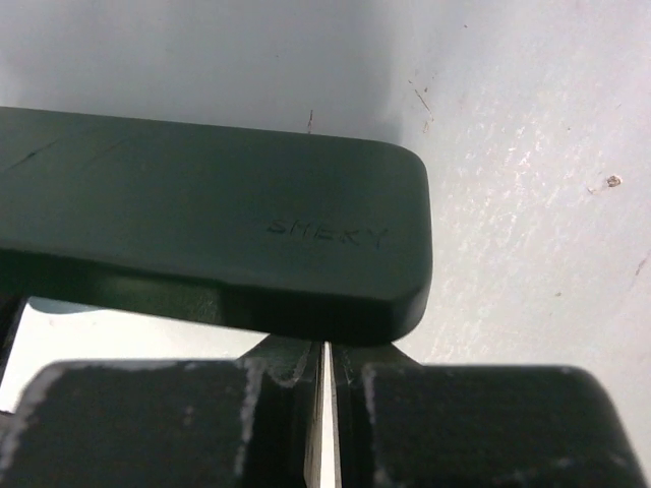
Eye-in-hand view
the black case at [203, 225] z distance from camera: 8.9 cm
point [250, 129] z distance from camera: 13.2 cm
point [469, 184] z distance from camera: 14.1 cm
point [162, 214] z distance from camera: 9.2 cm
point [372, 25] z distance from camera: 12.3 cm
point [189, 191] z distance from camera: 10.0 cm
